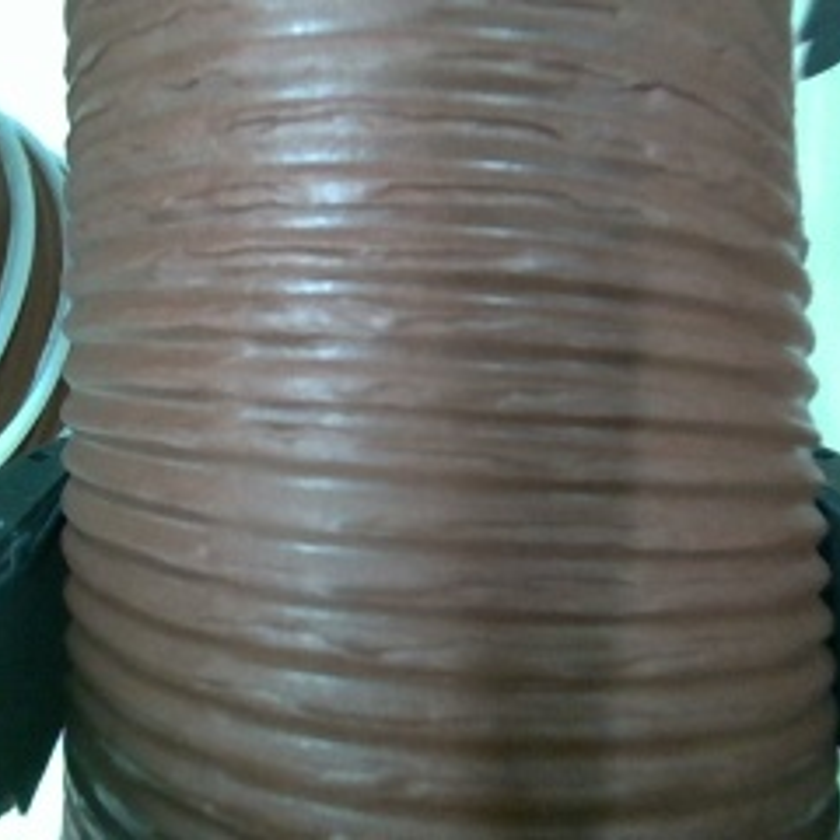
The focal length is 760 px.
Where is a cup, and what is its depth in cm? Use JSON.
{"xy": [435, 435], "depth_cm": 5.4}
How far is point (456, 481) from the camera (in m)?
0.05
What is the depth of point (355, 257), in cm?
5.5
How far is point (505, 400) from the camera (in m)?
0.05
